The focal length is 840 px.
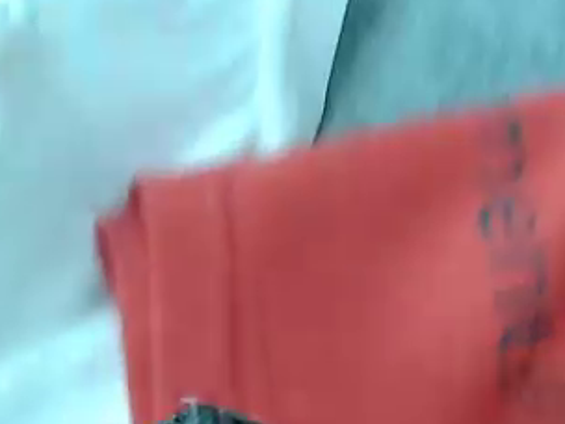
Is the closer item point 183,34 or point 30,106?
point 30,106

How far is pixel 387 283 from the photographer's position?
0.18m

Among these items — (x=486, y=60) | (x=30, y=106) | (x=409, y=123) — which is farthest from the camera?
(x=486, y=60)

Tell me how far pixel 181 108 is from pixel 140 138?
11mm

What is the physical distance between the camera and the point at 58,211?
0.16 meters

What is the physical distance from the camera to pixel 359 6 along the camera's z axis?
22.2cm

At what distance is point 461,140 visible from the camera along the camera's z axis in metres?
0.20

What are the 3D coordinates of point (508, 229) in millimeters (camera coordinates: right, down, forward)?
(50, 4, 190)

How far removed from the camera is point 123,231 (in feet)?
0.57

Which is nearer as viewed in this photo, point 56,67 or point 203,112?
point 56,67

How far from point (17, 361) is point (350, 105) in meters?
0.10

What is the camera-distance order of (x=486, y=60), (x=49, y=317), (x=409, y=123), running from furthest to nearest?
(x=486, y=60) > (x=409, y=123) > (x=49, y=317)

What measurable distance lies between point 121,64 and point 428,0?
0.303 ft

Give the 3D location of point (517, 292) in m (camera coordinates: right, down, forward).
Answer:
(0.051, 0.018, 0.186)

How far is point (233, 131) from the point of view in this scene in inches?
7.25

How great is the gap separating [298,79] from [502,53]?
5.3 centimetres

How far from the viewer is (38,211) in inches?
6.26

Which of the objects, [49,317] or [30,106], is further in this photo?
[49,317]

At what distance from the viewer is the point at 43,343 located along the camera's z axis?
171mm

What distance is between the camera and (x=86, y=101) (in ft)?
0.53

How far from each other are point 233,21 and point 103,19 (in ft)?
0.11

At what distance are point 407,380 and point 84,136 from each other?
0.275 ft

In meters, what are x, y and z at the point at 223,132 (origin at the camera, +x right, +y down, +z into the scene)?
(-0.013, -0.017, 0.183)
